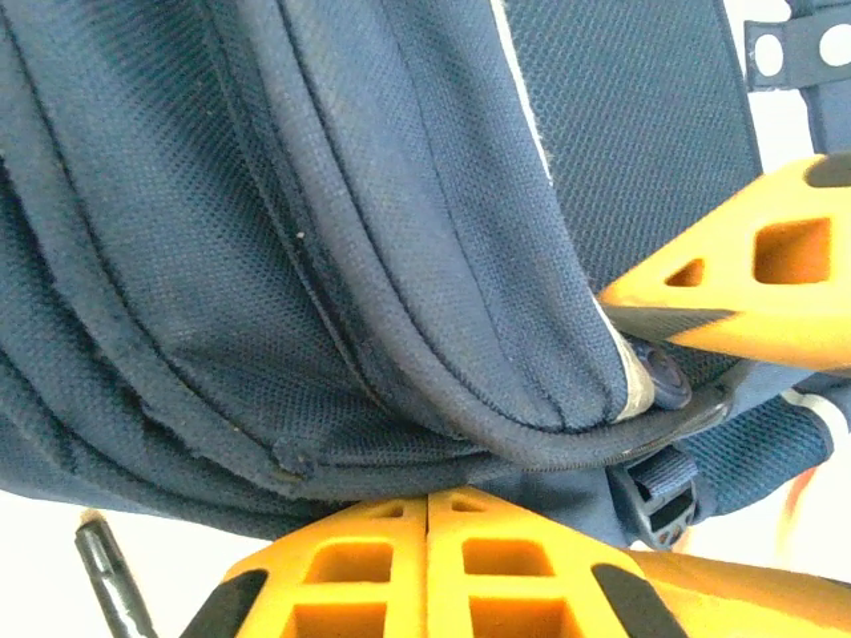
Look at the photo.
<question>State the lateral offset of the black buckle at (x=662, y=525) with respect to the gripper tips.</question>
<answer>72 millimeters to the right</answer>
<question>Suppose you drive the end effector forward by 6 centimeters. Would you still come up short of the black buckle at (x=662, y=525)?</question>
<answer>no</answer>
